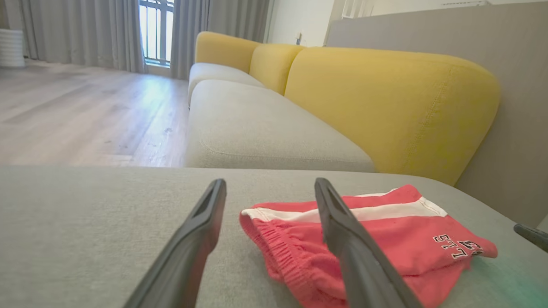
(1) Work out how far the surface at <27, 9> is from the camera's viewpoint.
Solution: 2.471 m
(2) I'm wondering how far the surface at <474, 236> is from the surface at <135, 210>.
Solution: 0.402 m
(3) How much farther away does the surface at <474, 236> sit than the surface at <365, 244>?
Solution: 0.200 m
